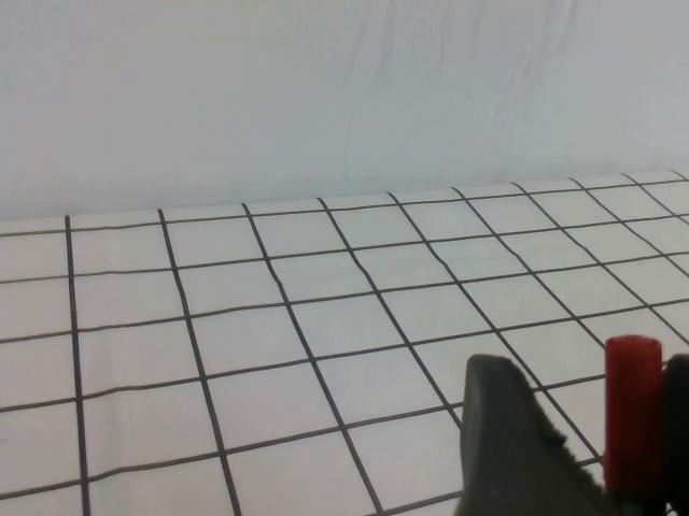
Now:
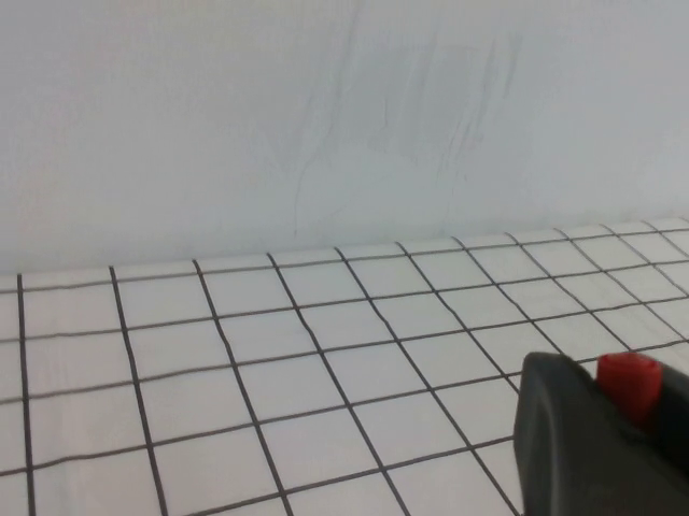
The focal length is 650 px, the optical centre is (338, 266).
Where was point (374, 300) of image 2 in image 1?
[431, 243]
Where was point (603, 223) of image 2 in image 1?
[673, 168]
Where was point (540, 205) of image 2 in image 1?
[607, 148]
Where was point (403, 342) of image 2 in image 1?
[463, 284]
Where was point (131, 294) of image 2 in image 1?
[180, 234]
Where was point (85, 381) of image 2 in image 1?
[136, 316]
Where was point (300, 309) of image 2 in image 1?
[354, 251]
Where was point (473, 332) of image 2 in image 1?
[538, 275]
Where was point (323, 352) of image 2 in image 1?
[380, 292]
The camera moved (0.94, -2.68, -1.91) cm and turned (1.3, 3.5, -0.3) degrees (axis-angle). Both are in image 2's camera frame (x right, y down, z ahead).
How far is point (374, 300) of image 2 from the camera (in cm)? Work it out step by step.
Same point in image 1: (431, 243)
Lens distortion: small
Without the rotation = (431, 243) rotated by (-1.3, -3.5, 0.3) degrees = (391, 258)
Shift in y = 258 − 300 = -42 px
Pixels from centre = 258 − 266 = -8 px
Depth = (focal length × move down − pixels from centre × move ahead) / shift = (650 × (-2.68) − (-8) × (-1.91)) / (-42) = (-1742 − 15.28) / (-42) = -1757.28 / (-42) = 41.8 cm
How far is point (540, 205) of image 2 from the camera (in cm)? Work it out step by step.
Same point in image 1: (607, 148)
Lens distortion: small
Without the rotation = (607, 148) rotated by (-1.3, -3.5, 0.3) degrees = (561, 167)
Shift in y = 167 − 205 = -38 px
Pixels from centre = 167 − 266 = -99 px
Depth = (focal length × move down − pixels from centre × move ahead) / shift = (650 × (-2.68) − (-99) × (-1.91)) / (-38) = (-1742 − 189.09) / (-38) = -1931.09 / (-38) = 50.8 cm
